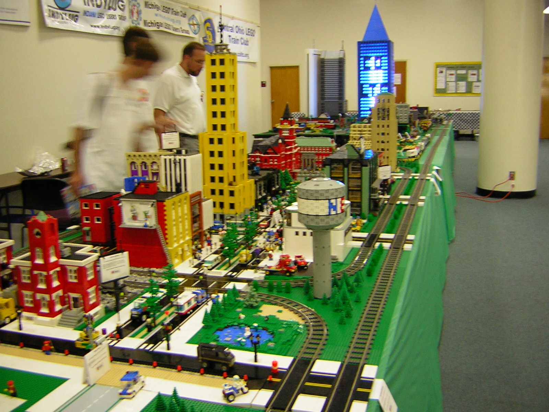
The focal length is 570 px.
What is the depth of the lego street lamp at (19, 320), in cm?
176.1
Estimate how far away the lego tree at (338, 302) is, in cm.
190.5
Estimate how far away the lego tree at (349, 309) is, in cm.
183.3
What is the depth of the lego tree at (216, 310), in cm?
181.2
